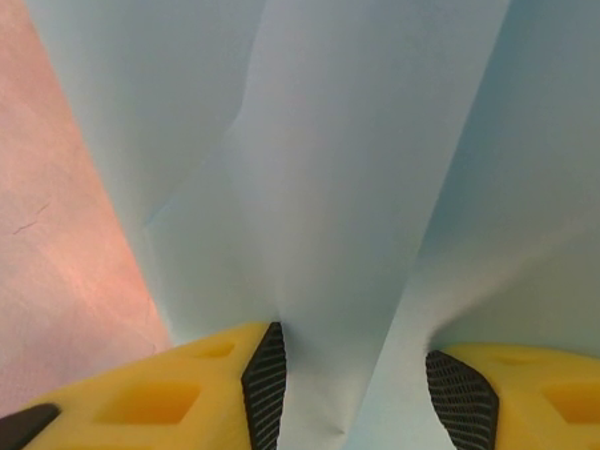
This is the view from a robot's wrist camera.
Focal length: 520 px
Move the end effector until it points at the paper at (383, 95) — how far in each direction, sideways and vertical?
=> 0.0 inches right and 2.0 inches up
